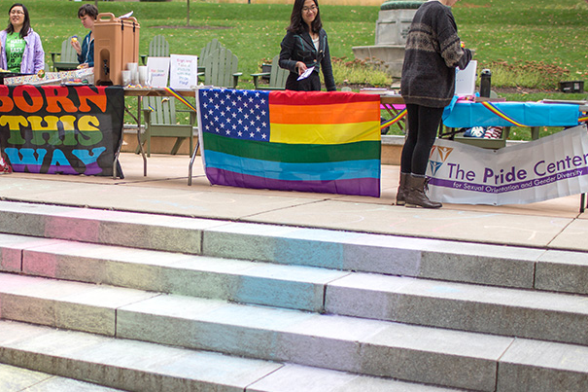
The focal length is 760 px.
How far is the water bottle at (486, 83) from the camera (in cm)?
793.8
